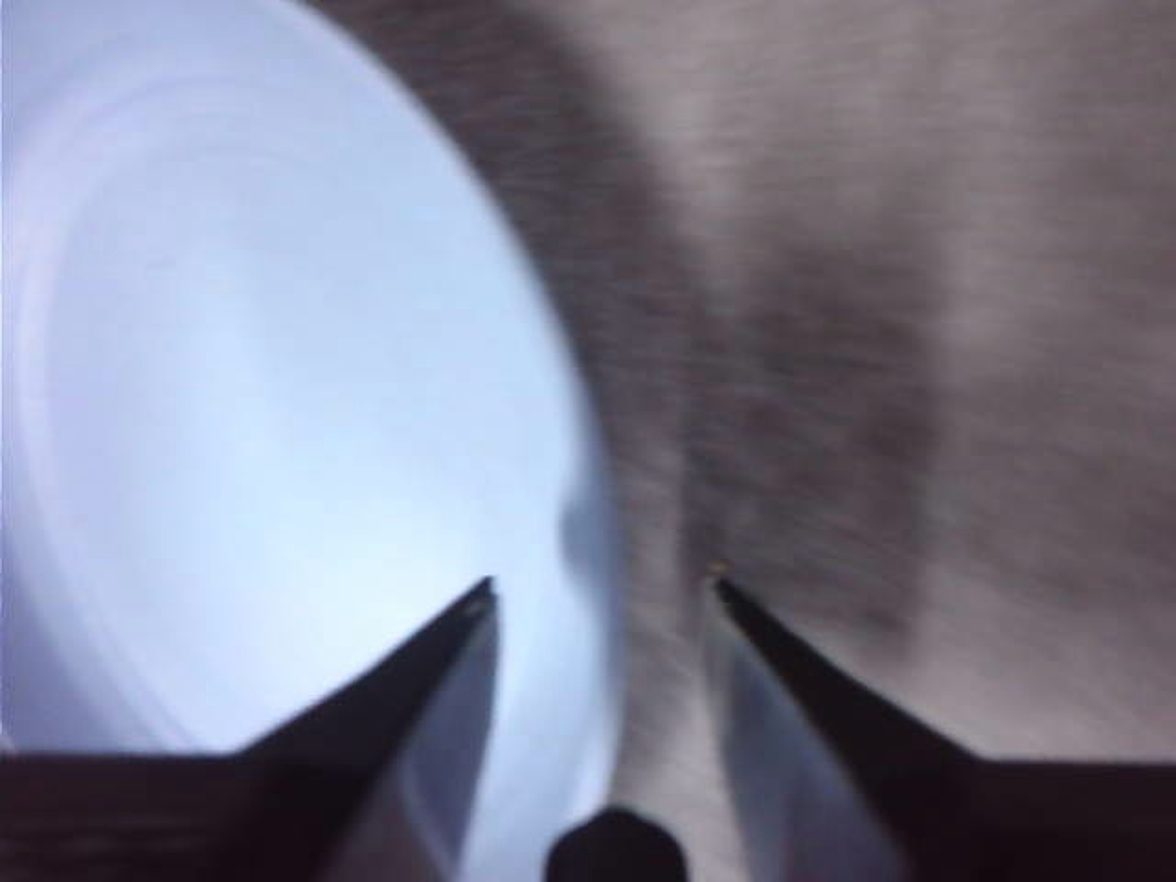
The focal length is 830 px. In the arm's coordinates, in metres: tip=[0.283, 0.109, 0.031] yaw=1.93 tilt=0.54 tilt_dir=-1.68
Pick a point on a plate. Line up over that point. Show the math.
Plate: pixel (221, 403)
Where the gripper would land: (669, 594)
Offset right in the picture ≈ -0.103 m
Offset up in the picture ≈ 0.028 m
Picture right, in the arm's axes = (cos(yaw), sin(yaw)) = (cos(1.93), sin(1.93)) = (-0.352, 0.936)
Picture up, in the arm's axes = (-sin(yaw), cos(yaw)) = (-0.936, -0.352)
Move = offset right × picture right + offset up × picture up = -0.103 × (-0.352, 0.936) + 0.028 × (-0.936, -0.352) = (0.010, -0.106) m
New position = tip + move = (0.283, 0.109) + (0.010, -0.106) = (0.293, 0.003) m
Length of the move = √(0.010² + (-0.106)²) = 0.106 m
Lined up before moving (within 0.02 m)? 0.106 ≥ 0.02, so no
